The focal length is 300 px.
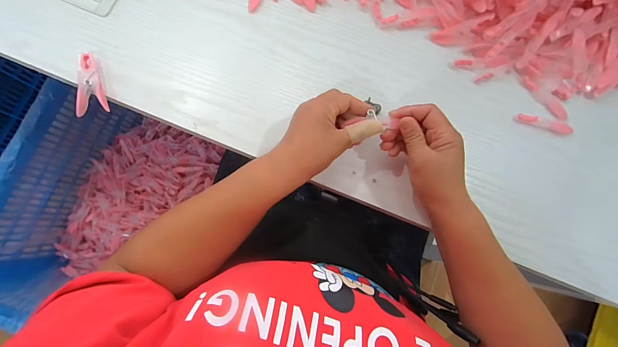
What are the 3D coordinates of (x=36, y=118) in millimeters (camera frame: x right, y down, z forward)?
(-613, -124, 665)

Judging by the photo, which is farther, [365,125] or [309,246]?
[309,246]

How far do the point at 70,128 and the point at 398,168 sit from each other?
0.835 metres

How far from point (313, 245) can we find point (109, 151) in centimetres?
82.9

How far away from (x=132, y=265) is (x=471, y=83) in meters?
0.457

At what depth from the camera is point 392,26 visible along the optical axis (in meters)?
0.401

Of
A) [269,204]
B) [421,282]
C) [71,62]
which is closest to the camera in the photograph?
[269,204]

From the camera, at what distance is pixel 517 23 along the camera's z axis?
0.378m

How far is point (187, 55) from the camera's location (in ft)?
1.252

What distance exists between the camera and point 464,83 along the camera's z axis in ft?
1.312

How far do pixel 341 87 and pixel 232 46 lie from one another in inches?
5.93

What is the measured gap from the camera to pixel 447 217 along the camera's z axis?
31.1 cm

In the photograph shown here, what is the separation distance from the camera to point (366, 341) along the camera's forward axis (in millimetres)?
245

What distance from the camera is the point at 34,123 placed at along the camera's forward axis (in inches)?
26.15

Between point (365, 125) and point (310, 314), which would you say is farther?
point (365, 125)

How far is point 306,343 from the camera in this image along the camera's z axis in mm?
237

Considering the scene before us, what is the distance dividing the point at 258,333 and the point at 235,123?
0.240 meters

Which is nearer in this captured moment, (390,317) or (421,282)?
(390,317)

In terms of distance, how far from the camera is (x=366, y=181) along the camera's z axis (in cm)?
36.7

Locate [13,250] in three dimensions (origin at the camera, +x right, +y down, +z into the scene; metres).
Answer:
(-0.739, 0.193, 0.740)

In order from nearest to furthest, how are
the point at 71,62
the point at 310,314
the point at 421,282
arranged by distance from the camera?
the point at 310,314
the point at 71,62
the point at 421,282

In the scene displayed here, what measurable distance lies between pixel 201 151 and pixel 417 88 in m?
0.647

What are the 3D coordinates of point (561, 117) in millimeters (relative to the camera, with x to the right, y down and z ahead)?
(334, -74, 391)
